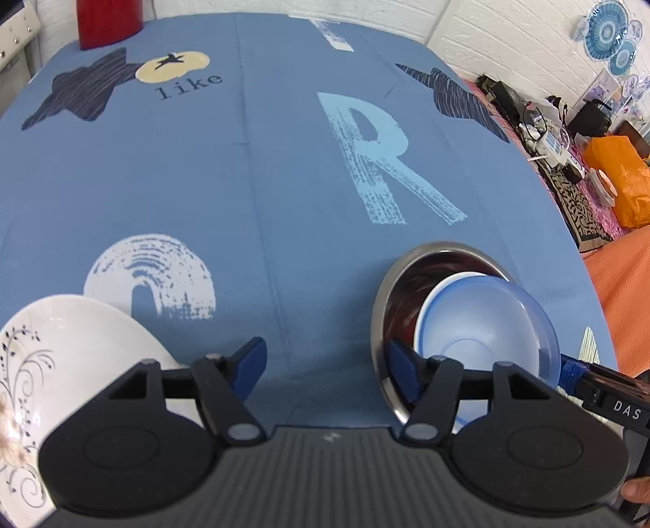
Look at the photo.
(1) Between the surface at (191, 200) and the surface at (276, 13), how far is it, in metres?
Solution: ~0.562 metres.
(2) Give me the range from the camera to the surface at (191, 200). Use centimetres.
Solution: ~21.7 centimetres.
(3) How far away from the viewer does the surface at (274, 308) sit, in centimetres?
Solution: ~20.0 centimetres.
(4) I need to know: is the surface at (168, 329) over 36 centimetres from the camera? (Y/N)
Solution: N.
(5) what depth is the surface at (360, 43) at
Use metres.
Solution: ~0.465 metres.
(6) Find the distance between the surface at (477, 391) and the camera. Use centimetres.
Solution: ~8.9 centimetres.
